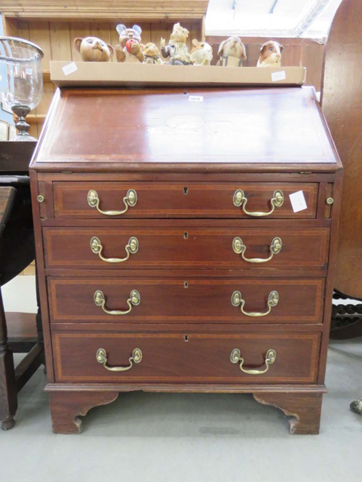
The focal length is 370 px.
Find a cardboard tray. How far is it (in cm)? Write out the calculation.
Pixel: (168, 74)
Edge pixels: (50, 74), (305, 76)
Apparent size = sqrt((305 - 50)^2 + (76 - 74)^2) = 255 px
Physical size ≈ 70.0 cm
Depth = focal length * physical size / apparent size = 370 * 70.0 / 255 = 101.6 cm
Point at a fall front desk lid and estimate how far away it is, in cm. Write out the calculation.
Pixel: (184, 127)
Edge pixels: (44, 127), (324, 124)
Apparent size = sqrt((324 - 44)^2 + (127 - 124)^2) = 280 px
Physical size ≈ 74.3 cm
Depth = focal length * physical size / apparent size = 370 * 74.3 / 280 = 98.2 cm
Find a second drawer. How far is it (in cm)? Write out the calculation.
Pixel: (186, 247)
Edge pixels: (45, 247), (327, 247)
Apparent size = 327 - 45 = 282 px
Physical size ≈ 70.7 cm
Depth = focal length * physical size / apparent size = 370 * 70.7 / 282 = 92.8 cm
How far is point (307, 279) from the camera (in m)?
0.939
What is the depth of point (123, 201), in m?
0.906
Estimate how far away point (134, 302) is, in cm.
95.3
